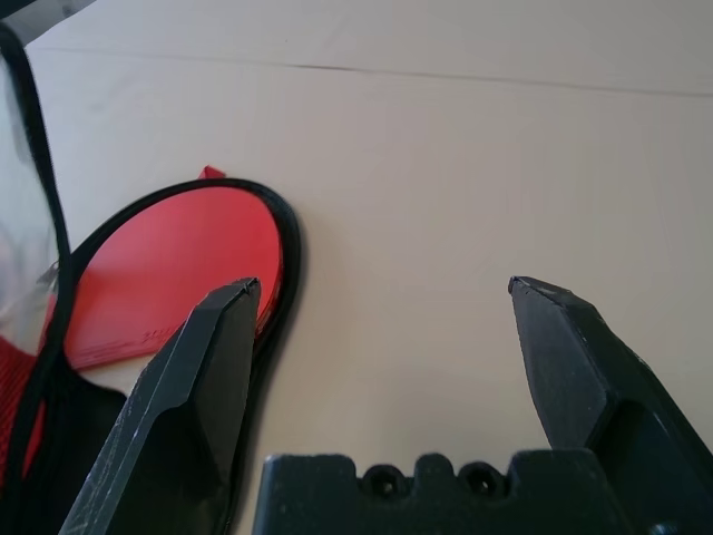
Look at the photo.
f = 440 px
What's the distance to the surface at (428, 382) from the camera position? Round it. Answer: Close to 22 cm.
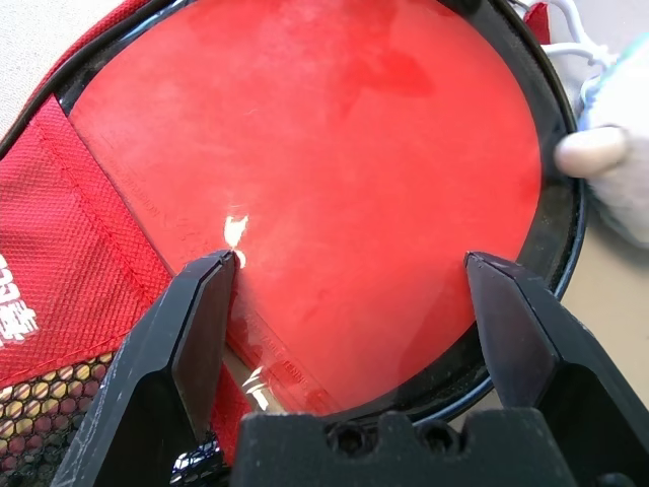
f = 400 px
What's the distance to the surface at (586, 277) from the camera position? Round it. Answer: Close to 13 cm.
